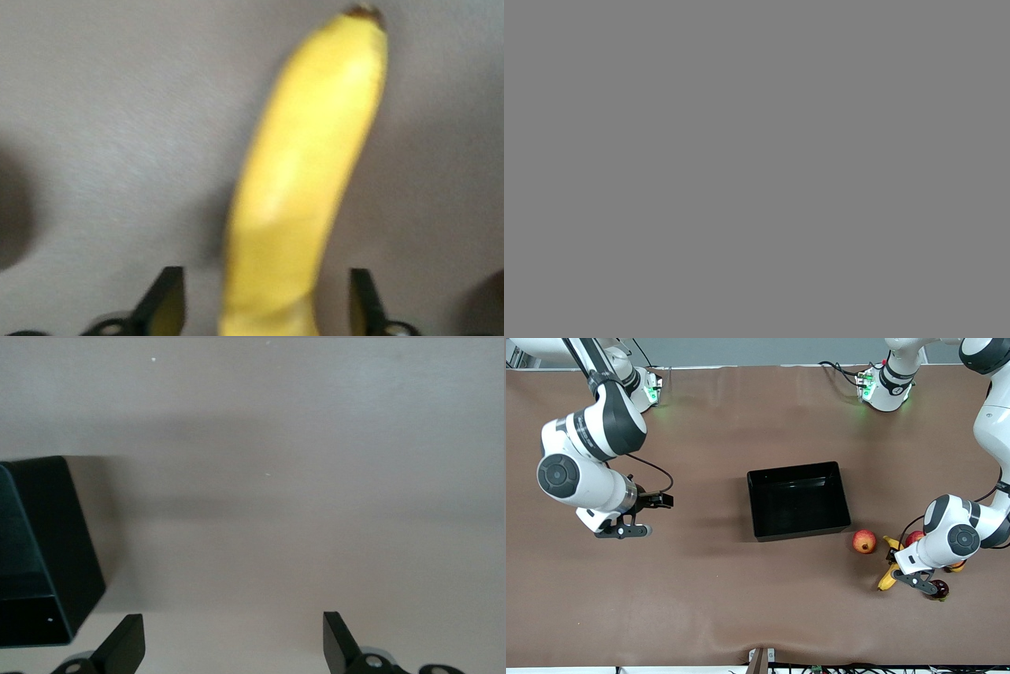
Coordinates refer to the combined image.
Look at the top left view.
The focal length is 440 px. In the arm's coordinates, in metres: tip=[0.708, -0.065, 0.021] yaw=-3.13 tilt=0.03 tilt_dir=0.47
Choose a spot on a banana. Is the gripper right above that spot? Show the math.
Banana: at (306, 189)
Spot straight below the gripper: (265, 303)
Offset right in the picture ≈ 0.017 m
Offset up in the picture ≈ 0.048 m
Picture right, in the arm's axes = (cos(yaw), sin(yaw)) = (cos(-3.13), sin(-3.13)) = (-1.000, -0.012)
Picture up, in the arm's axes = (-sin(yaw), cos(yaw)) = (0.012, -1.000)
Move = offset right × picture right + offset up × picture up = 0.017 × (-1.000, -0.012) + 0.048 × (0.012, -1.000) = (-0.016, -0.048) m
Goal = tip + move = (0.708, -0.065) + (-0.016, -0.048) = (0.692, -0.113) m
Distance to move = √((-0.016)² + (-0.048)²) = 0.051 m
Lined up (within 0.02 m)? 0.051 ≥ 0.02, so no
